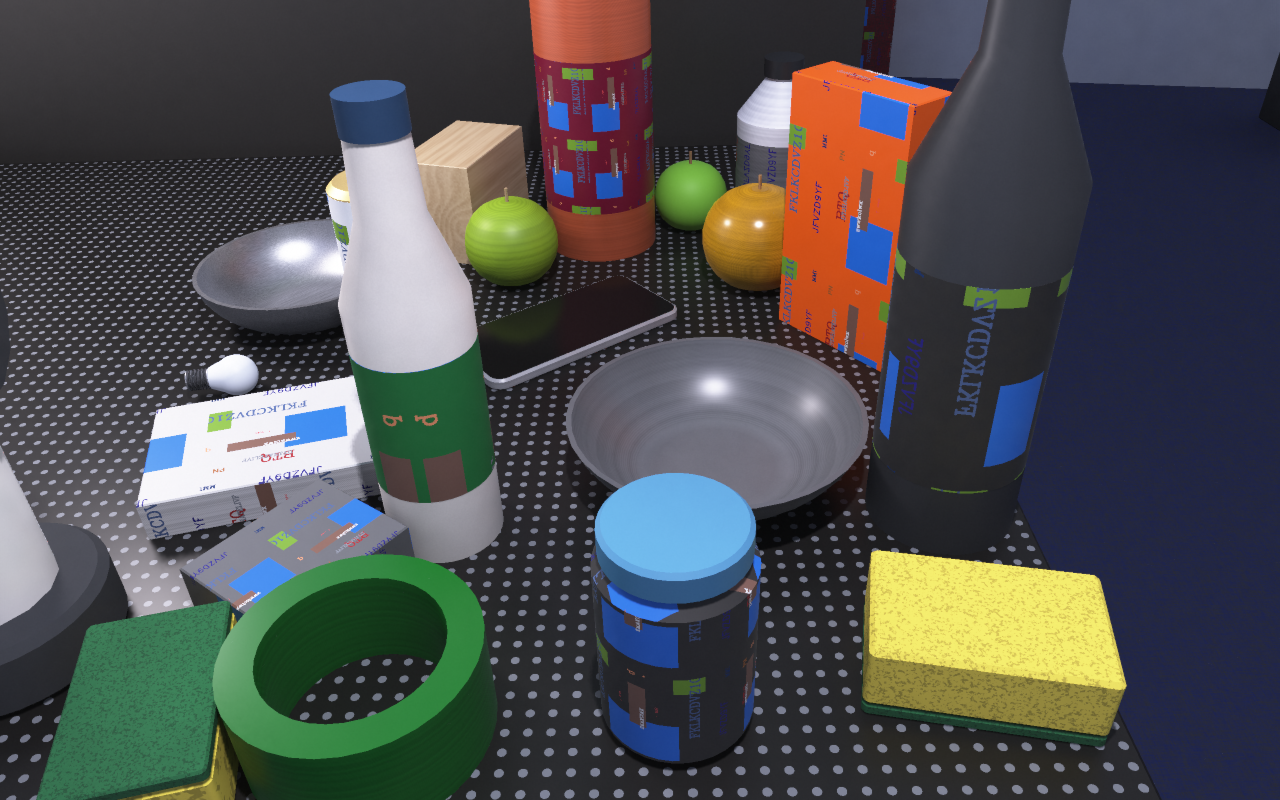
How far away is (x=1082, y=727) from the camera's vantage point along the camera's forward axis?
395 mm

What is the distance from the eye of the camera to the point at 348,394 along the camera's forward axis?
591 millimetres

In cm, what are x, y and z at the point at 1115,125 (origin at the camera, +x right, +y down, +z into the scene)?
(144.7, -83.6, 299.2)

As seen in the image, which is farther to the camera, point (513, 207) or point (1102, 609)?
point (513, 207)

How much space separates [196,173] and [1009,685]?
0.90 metres

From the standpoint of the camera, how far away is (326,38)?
37.76 inches

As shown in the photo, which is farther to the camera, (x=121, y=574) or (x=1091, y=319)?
(x=1091, y=319)

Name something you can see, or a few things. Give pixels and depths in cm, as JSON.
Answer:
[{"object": "sponge", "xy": [989, 648], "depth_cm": 39.6}, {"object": "phone", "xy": [568, 329], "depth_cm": 67.9}]

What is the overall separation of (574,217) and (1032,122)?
0.44 m

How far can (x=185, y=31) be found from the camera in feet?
3.14

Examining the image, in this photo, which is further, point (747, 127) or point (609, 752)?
point (747, 127)

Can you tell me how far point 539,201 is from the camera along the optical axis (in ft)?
2.92

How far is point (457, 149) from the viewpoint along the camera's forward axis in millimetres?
773

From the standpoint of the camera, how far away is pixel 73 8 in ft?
3.10

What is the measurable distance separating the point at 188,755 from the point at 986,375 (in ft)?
1.18

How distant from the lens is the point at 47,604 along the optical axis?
436 mm

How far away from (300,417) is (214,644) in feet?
0.61

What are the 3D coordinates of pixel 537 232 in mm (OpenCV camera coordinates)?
(-75, -122, 718)
